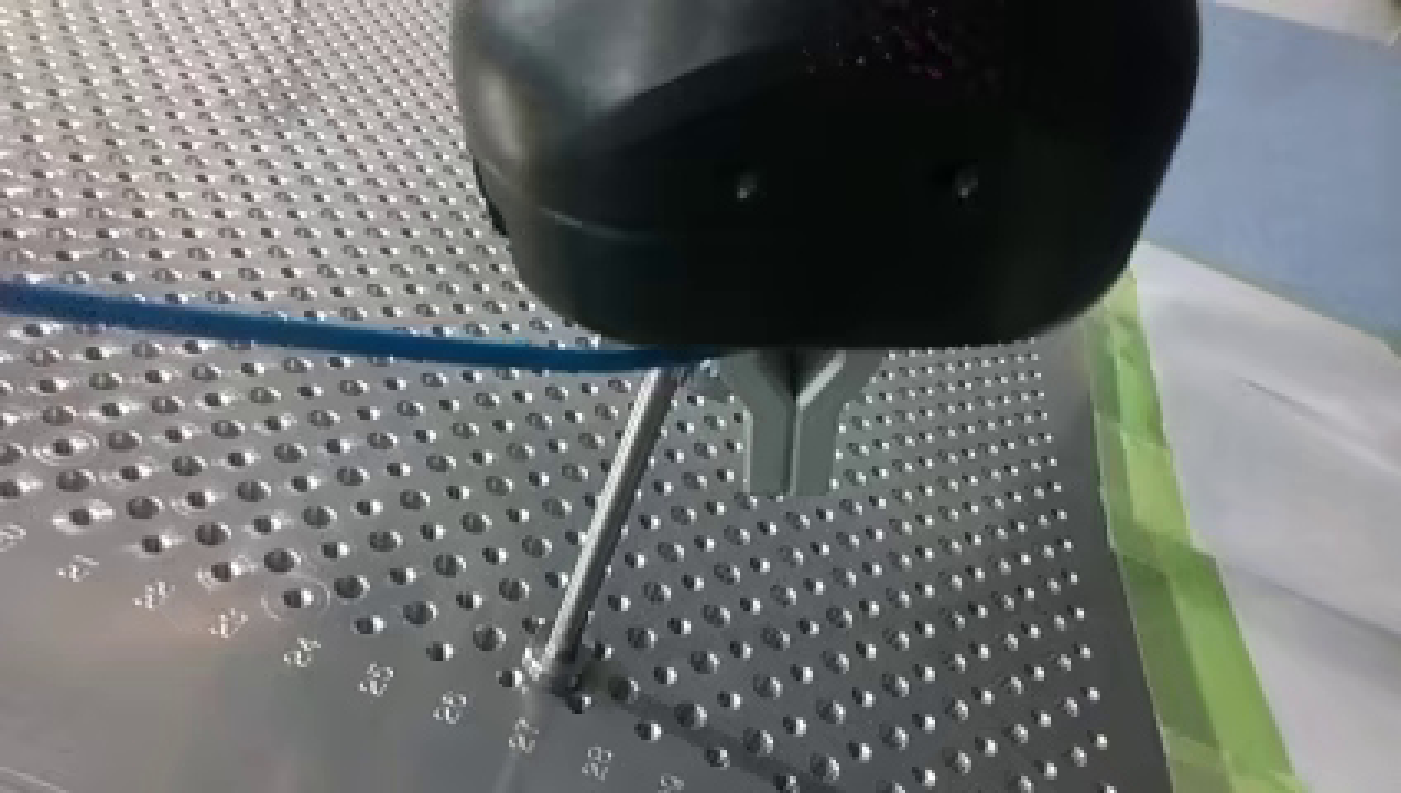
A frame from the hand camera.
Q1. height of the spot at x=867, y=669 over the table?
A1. 0 millimeters.

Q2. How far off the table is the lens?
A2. 219 millimeters.

